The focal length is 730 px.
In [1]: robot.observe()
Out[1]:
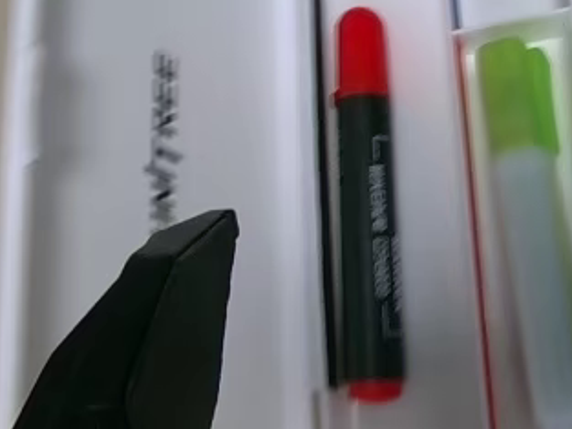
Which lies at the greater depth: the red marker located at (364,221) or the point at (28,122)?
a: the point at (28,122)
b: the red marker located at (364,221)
b
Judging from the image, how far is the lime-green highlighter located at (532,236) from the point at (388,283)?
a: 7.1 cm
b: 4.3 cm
b
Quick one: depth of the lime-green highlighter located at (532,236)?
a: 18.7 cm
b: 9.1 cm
a
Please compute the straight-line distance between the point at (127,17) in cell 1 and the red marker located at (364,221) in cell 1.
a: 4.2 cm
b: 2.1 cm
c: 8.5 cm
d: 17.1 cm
c
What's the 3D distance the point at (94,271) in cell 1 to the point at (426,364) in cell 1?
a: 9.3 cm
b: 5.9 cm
a
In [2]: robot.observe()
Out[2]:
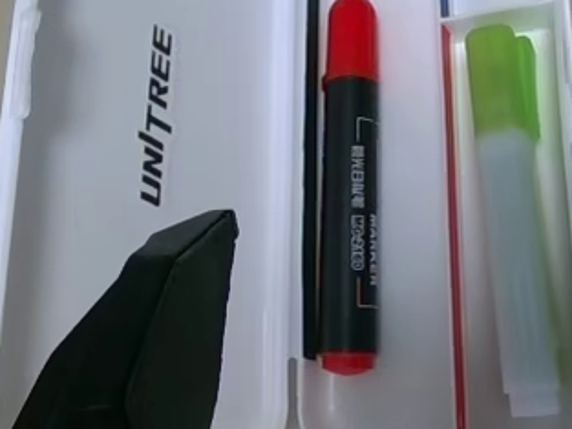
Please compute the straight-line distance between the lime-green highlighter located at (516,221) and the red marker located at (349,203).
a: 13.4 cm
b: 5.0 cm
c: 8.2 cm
b
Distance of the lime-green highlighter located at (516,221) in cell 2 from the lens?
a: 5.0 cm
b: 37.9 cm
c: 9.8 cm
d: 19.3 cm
d
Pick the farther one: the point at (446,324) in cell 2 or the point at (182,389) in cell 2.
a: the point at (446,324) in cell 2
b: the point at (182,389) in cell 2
a
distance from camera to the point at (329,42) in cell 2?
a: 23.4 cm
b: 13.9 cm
a
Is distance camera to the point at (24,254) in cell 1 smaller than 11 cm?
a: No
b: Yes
a
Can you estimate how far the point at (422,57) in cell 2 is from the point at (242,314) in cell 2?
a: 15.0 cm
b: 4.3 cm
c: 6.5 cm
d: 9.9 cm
d
